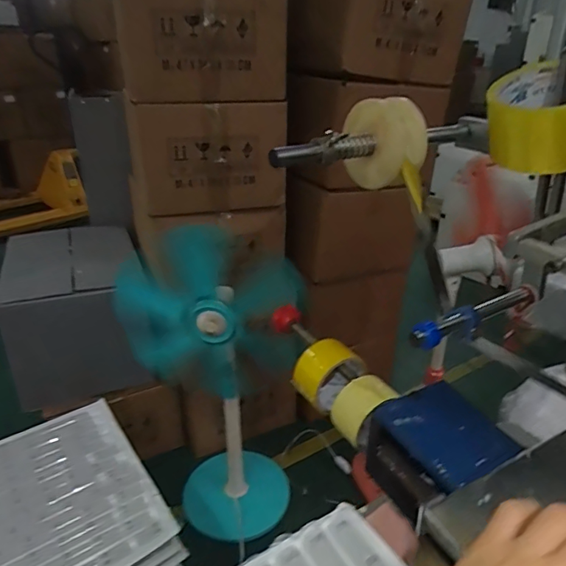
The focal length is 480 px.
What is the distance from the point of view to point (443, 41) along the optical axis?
3.856ft

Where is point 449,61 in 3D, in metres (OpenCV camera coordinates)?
(0.422, -0.560, 1.212)

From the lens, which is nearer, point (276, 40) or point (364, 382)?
point (364, 382)

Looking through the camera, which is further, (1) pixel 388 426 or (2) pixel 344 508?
(1) pixel 388 426

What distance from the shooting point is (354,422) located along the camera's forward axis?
1.852 ft

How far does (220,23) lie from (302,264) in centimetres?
61.1

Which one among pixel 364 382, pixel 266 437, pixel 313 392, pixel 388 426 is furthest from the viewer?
pixel 266 437

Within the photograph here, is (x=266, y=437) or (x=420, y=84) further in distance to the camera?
(x=266, y=437)

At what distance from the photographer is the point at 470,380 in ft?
5.857

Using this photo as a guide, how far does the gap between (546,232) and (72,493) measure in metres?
0.745

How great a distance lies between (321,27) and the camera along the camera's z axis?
1153mm

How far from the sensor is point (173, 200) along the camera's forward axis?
44.35 inches

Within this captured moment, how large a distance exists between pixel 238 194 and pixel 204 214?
0.097 m

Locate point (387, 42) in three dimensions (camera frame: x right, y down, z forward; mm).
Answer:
(239, -549, 1095)

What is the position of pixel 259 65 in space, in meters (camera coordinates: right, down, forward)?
(-0.050, -0.467, 1.027)

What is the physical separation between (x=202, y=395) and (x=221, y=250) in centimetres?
41.0

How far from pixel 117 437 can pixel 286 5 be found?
0.932 m

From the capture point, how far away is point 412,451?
1.499ft

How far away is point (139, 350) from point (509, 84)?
914 millimetres

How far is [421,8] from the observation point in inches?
43.27

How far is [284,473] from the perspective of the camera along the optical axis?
1.294 m

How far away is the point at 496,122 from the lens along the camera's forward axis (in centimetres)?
40.6

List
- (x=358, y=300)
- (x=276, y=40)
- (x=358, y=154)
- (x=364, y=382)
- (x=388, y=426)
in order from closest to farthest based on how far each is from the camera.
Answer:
1. (x=358, y=154)
2. (x=388, y=426)
3. (x=364, y=382)
4. (x=276, y=40)
5. (x=358, y=300)
